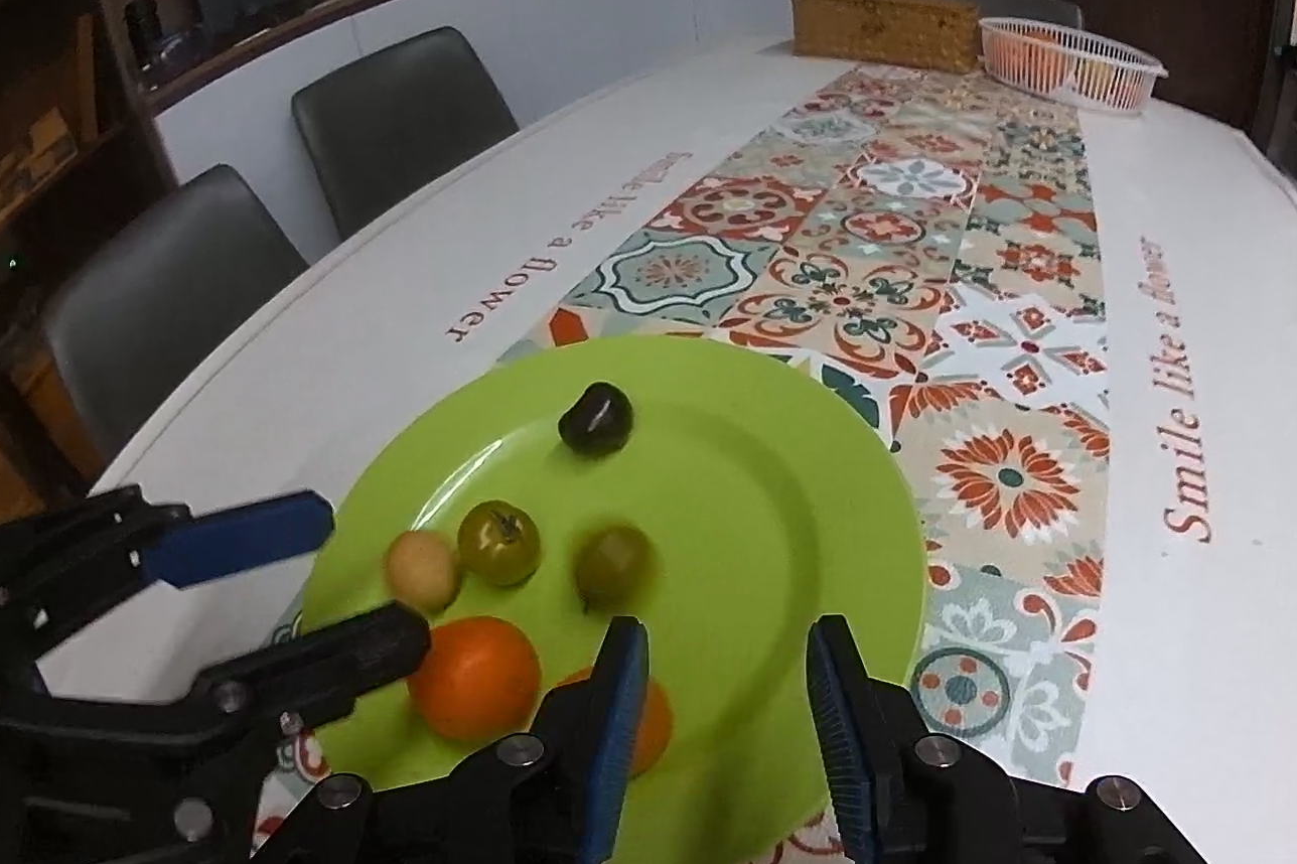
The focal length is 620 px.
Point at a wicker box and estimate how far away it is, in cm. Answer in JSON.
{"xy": [838, 24], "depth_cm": 69.1}
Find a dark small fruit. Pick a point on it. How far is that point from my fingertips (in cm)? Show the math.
Where the fingertips would meet: at (732, 636), depth ≈ 12.9 cm
Dark small fruit: at (597, 424), depth ≈ 23.3 cm
Forward = object depth − fingertip depth = 23.3 − 12.9 = 10.4 cm
Right of the fingertips ≈ -5.1 cm
Down from the fingertips ≈ -5.2 cm
Distance = √(forward² + right² + down²) = √(10.4² + (-5.1)² + (-5.2)²) = 12.7 cm
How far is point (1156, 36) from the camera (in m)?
1.299
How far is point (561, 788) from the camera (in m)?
0.073
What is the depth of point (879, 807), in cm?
7.0
